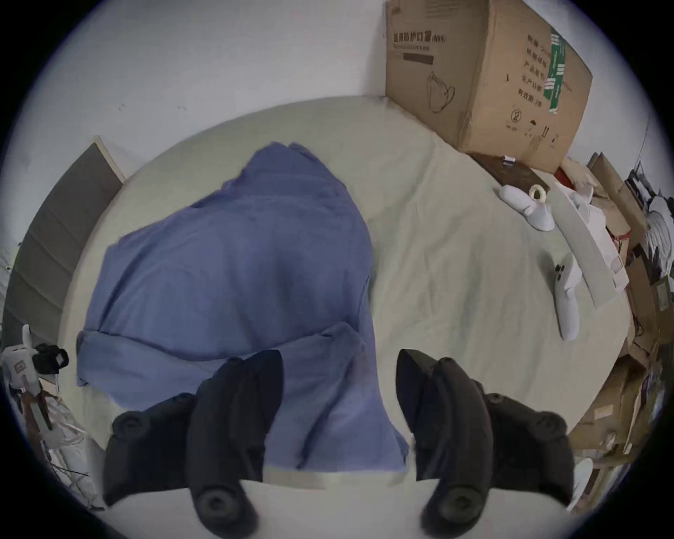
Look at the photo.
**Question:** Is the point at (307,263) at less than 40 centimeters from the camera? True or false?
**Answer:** True.

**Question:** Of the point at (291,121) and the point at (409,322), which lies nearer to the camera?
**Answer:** The point at (409,322).

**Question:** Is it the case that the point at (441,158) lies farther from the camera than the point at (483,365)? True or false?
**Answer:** True.

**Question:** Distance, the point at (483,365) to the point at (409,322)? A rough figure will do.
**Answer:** Approximately 10 centimeters.

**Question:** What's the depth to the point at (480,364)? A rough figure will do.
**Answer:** Approximately 16 centimeters.

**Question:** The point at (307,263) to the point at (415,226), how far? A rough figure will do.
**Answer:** Approximately 15 centimeters.

